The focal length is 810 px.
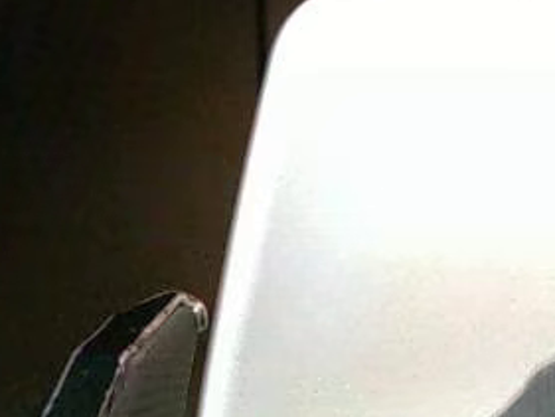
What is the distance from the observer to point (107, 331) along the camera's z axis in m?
0.098

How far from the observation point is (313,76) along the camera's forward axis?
0.448 m

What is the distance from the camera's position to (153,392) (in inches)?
3.46

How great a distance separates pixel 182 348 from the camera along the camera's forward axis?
9.8cm
